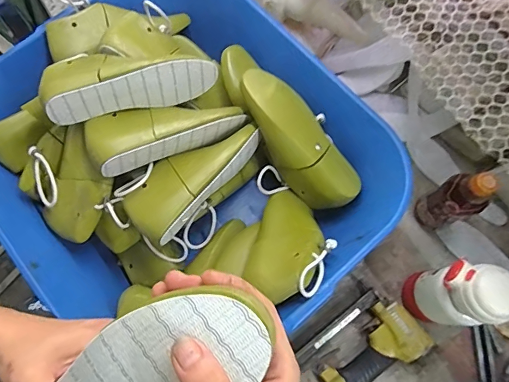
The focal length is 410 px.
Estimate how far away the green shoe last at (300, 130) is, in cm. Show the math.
Endpoints: (244, 72), (342, 206)
True size ≈ 25.8 cm
Apparent size = √((342 - 244)² + (206 - 72)²) = 166 px
Depth = focal length · true size / apparent size = 410 · 25.8 / 166 = 63.7 cm
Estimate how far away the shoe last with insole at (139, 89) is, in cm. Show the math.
Endpoints: (39, 97), (216, 64)
True size ≈ 26.3 cm
Apparent size = √((216 - 39)² + (97 - 64)²) = 180 px
Depth = focal length · true size / apparent size = 410 · 26.3 / 180 = 59.9 cm
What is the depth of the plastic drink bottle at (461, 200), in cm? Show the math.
Endpoints: (414, 213), (498, 182)
True size ≈ 14.1 cm
Apparent size = √((498 - 414)² + (213 - 182)²) = 90 px
Depth = focal length · true size / apparent size = 410 · 14.1 / 90 = 64.2 cm
